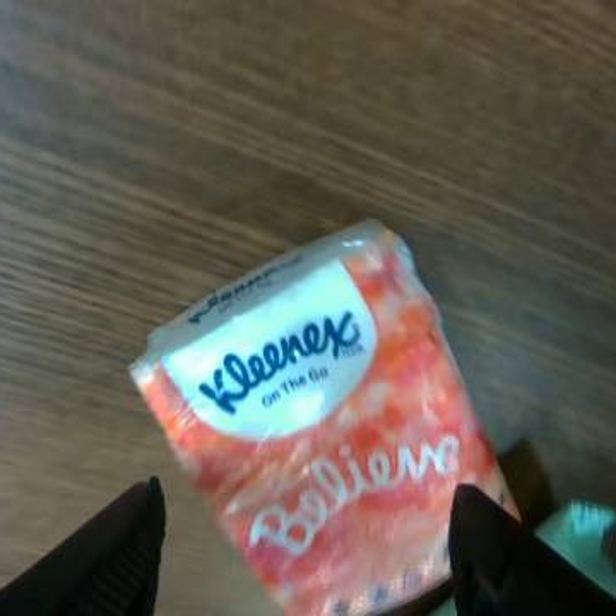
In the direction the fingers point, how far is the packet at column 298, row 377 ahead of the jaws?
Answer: 1.5 centimetres
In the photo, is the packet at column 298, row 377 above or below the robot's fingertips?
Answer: above
